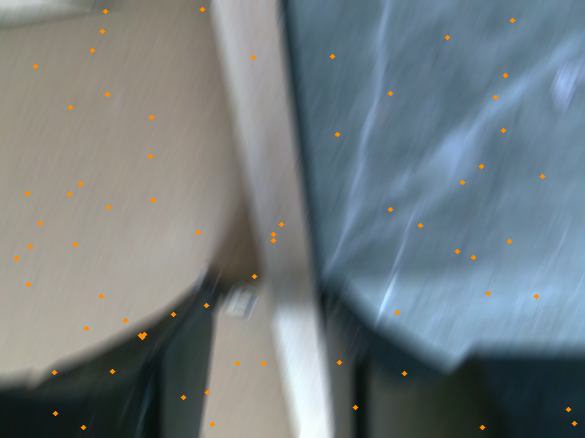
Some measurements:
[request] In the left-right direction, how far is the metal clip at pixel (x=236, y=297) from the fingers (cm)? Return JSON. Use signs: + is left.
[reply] {"left_cm": 1.3}
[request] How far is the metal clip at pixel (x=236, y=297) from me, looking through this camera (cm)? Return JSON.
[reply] {"value_cm": 16.2}
